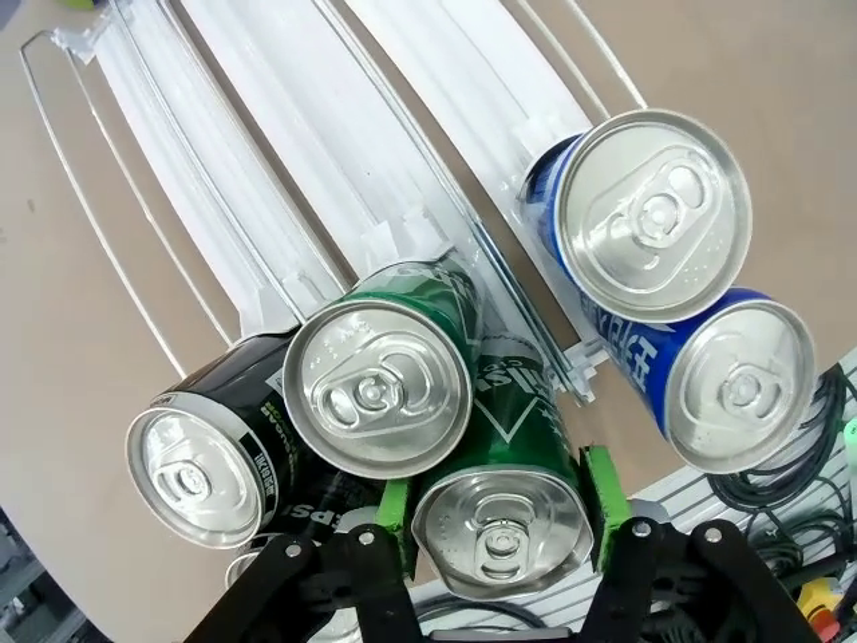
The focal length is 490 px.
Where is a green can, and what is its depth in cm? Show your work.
Location: (379, 369)
Endpoints: (342, 297), (453, 446)
Apparent size = sqrt((453 - 342)^2 + (446 - 297)^2) = 186 px
Actual size: about 4.7 cm
Distance = focal length * actual size / apparent size = 490 * 4.7 / 186 = 12.4 cm
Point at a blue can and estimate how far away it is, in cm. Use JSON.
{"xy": [725, 375], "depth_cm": 11.2}
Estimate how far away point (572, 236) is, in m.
0.11
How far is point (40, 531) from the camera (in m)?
0.39
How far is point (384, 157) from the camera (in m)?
0.24
